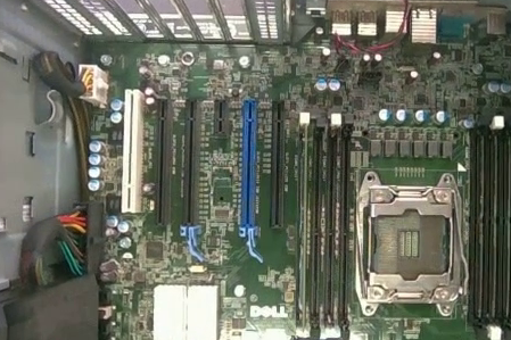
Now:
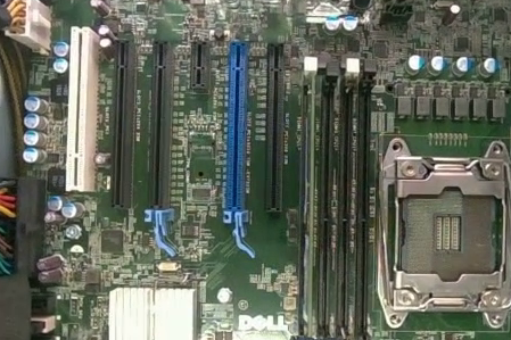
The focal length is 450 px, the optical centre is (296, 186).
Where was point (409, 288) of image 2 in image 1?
[379, 285]
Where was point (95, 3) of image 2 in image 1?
[142, 71]
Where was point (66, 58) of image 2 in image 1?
[120, 112]
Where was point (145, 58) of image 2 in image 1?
[179, 110]
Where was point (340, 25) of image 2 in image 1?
[327, 87]
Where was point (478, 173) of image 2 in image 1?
[432, 198]
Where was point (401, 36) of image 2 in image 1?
[374, 93]
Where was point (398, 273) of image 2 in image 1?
[371, 274]
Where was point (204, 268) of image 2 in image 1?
[224, 270]
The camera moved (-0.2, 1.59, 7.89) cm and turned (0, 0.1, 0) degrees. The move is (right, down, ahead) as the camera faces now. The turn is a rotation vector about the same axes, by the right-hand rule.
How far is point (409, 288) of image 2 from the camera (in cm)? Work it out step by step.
In image 1: (379, 285)
Lens distortion: small
Without the rotation = (379, 285) rotated by (0, -0.1, 0) degrees = (378, 285)
Shift in x = 378 - 409 = -31 px
Pixels from centre = 378 - 296 = 82 px
Depth = (focal length · move right - pixels from centre · move ahead) / shift = (450 · (-0.2) - 82 · 7.89) / (-31) = (-90 - 646.98) / (-31) = -736.98 / (-31) = 23.8 cm
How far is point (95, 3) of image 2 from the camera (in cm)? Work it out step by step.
In image 1: (142, 71)
Lens distortion: small
Without the rotation = (142, 71) rotated by (0, -0.1, 0) degrees = (141, 71)
Shift in y = 71 - 3 = 68 px
Pixels from centre = 71 - 186 = -115 px
Depth = (focal length · move down - pixels from centre · move ahead) / shift = (450 · 1.59 - (-115) · 7.89) / 68 = (715.5 - (-907.35)) / 68 = 1622.85 / 68 = 23.9 cm
